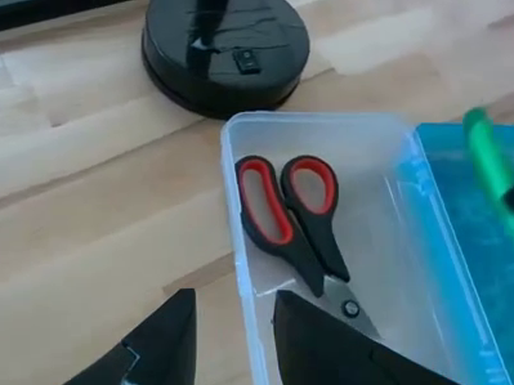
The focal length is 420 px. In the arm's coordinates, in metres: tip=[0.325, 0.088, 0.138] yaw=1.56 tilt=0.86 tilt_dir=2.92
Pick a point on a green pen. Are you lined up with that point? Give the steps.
Green pen: at (494, 166)
Where the gripper would land if lowered straight down: (160, 382)
Offset right in the picture ≈ 0.133 m
Offset up in the picture ≈ 0.081 m
Picture right, in the arm's axes = (cos(yaw), sin(yaw)) = (cos(1.56), sin(1.56)) = (0.011, 1.000)
Picture up, in the arm's axes = (-sin(yaw), cos(yaw)) = (-1.000, 0.011)
Move = offset right × picture right + offset up × picture up = 0.133 × (0.011, 1.000) + 0.081 × (-1.000, 0.011) = (-0.080, 0.134) m
Target = tip + move = (0.325, 0.088) + (-0.080, 0.134) = (0.245, 0.222) m
Length of the move = √((-0.080)² + 0.134²) = 0.156 m
Lined up (within 0.02 m)? 0.156 ≥ 0.02, so no
